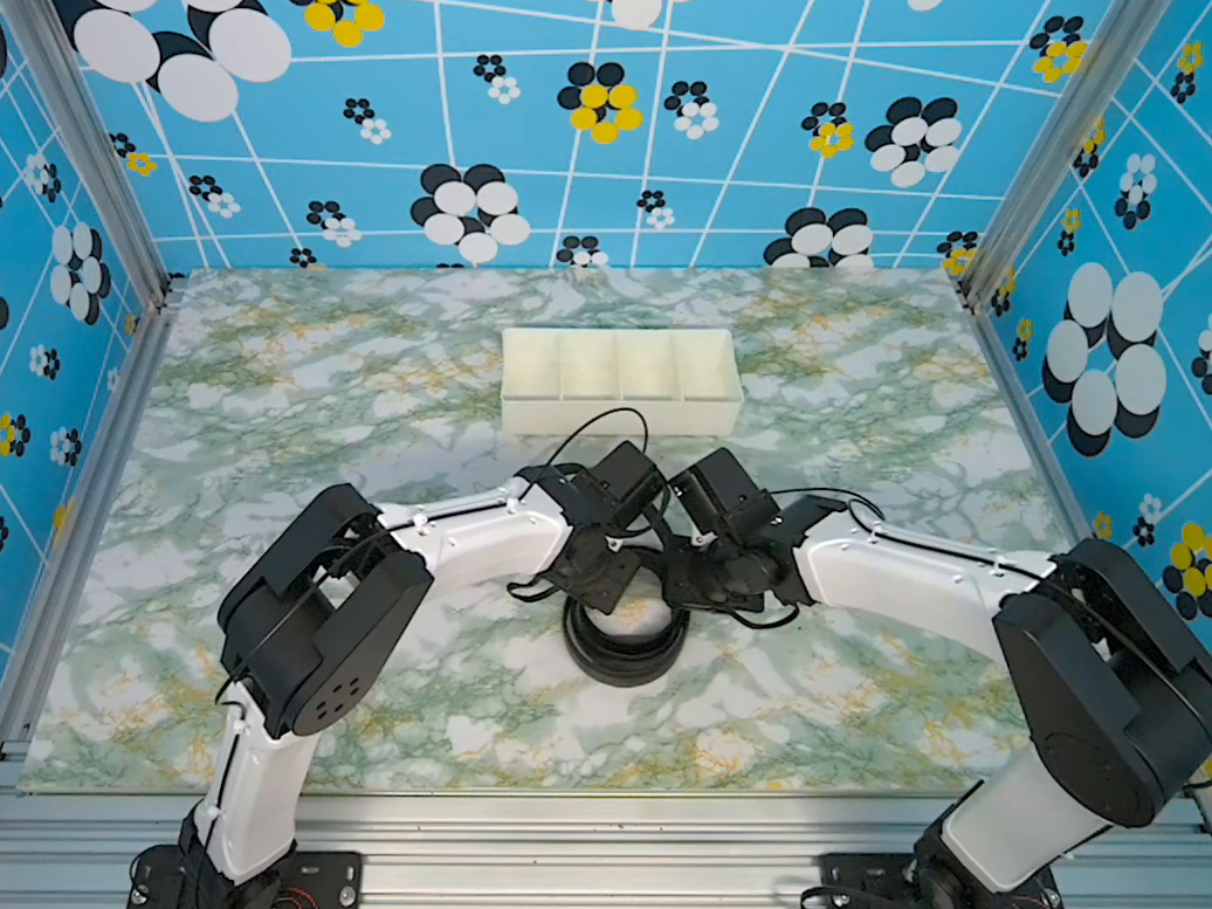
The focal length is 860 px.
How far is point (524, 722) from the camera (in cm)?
85.3
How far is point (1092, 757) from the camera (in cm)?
46.0
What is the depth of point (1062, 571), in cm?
50.5
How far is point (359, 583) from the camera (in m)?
0.558
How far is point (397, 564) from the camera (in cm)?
51.3
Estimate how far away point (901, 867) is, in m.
0.763
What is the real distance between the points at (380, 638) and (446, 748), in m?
0.399
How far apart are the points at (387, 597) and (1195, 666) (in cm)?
45.2
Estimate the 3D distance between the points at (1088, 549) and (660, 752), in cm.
46.8
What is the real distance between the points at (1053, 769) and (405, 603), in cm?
38.2
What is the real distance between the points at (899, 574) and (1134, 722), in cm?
14.5
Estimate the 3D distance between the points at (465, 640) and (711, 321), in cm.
55.6
